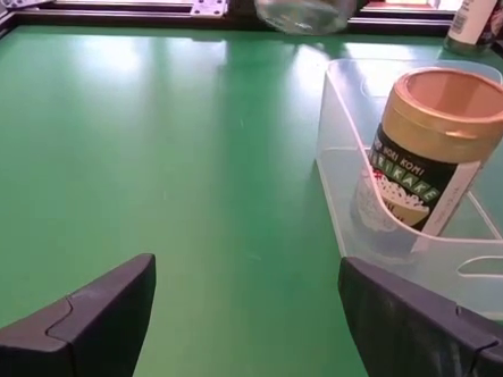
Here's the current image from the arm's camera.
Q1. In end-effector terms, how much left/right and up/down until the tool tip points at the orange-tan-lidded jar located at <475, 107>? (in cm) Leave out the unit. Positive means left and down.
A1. -12.6, -4.0

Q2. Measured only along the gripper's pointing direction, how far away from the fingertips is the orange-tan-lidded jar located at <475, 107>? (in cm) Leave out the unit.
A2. 10.2

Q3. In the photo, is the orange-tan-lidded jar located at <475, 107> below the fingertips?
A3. no

